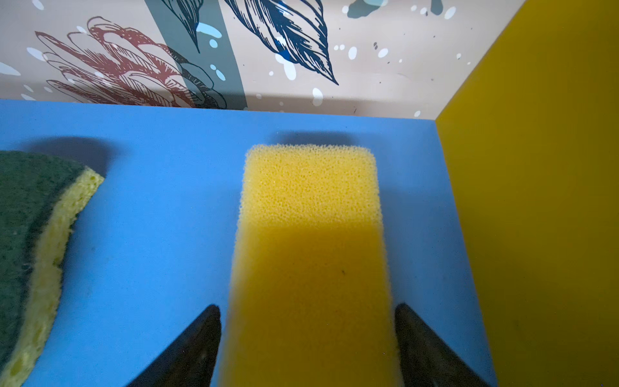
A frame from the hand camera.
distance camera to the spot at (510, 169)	0.100 m
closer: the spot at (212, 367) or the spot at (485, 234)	The spot at (212, 367)
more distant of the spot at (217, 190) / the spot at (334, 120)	The spot at (334, 120)
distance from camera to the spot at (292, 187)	0.109 m
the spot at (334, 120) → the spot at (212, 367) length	0.147 m
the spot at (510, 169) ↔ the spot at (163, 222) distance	0.183 m
